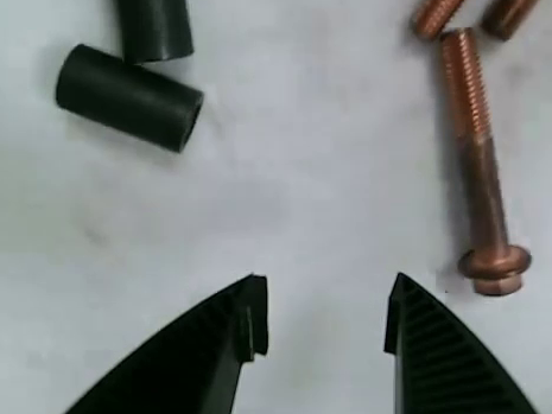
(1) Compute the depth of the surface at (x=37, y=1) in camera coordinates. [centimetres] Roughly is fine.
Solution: 15 centimetres
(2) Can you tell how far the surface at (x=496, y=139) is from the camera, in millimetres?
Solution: 156 millimetres
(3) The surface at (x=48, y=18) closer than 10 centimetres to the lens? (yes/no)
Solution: no
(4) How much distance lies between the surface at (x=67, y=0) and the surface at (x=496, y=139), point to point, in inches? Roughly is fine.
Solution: 5 inches
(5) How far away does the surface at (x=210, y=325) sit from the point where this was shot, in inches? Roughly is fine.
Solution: 4 inches
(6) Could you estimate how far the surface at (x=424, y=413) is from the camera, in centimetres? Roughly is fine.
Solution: 8 centimetres
